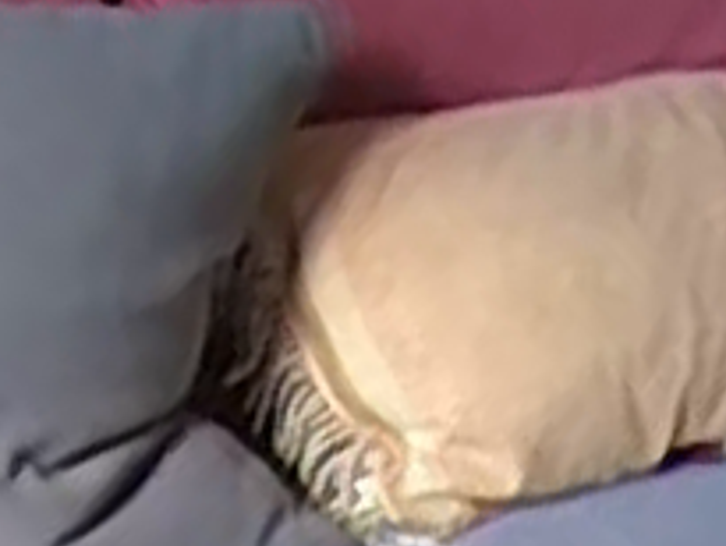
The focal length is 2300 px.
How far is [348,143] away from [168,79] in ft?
0.86

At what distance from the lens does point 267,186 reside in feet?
4.32

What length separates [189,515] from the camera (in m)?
1.23

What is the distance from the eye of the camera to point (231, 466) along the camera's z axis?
125.3 centimetres

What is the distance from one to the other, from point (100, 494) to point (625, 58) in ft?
1.70

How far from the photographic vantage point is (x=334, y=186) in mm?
1354

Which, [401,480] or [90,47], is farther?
[401,480]

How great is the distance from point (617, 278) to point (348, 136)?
0.585 feet

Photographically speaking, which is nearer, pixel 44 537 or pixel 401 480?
pixel 44 537

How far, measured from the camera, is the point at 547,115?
1421 millimetres

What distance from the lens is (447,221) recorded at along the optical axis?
1.34 metres

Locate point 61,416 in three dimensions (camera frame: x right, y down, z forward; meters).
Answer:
(-0.152, 0.073, 1.156)

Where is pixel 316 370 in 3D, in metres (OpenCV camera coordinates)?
(-0.026, 0.056, 1.321)

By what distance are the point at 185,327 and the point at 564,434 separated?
0.26 metres

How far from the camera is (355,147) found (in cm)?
137.7

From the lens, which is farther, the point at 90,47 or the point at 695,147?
the point at 695,147

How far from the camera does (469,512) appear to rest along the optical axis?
4.388ft

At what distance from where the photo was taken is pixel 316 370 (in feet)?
4.33

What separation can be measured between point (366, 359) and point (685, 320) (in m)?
0.19

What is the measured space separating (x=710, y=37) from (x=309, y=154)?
339 millimetres

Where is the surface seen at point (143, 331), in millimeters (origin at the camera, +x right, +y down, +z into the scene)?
(-113, 30, 1184)
